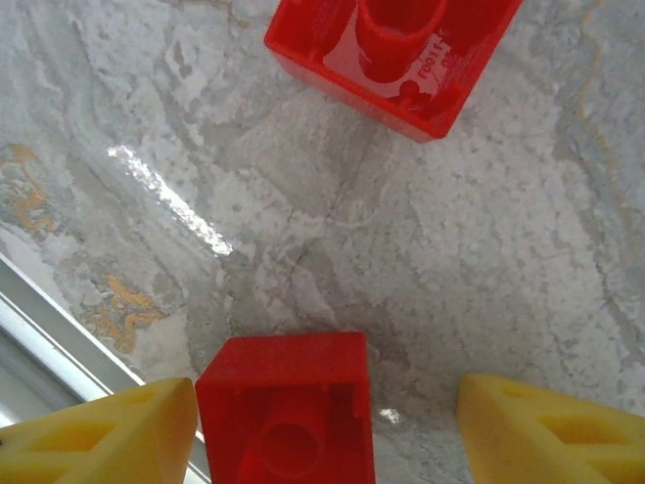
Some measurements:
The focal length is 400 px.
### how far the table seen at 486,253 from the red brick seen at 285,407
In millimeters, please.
53 millimeters

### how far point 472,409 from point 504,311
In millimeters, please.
23 millimeters

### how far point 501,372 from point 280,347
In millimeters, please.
52 millimeters

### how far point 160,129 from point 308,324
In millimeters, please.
55 millimeters

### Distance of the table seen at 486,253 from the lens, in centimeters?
8.7 centimeters

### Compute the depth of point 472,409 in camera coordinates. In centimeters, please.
8.6 centimeters

